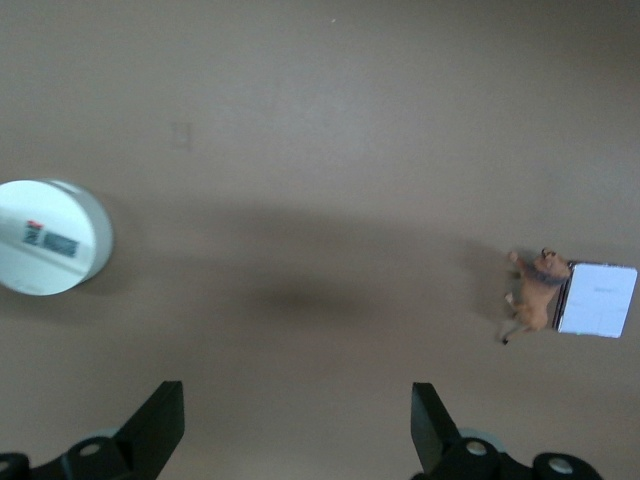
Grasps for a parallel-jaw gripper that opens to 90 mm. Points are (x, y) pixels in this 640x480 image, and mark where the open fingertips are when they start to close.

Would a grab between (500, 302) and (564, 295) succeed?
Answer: Yes

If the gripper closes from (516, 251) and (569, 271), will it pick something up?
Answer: Yes

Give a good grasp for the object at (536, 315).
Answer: [[510, 285], [569, 285]]

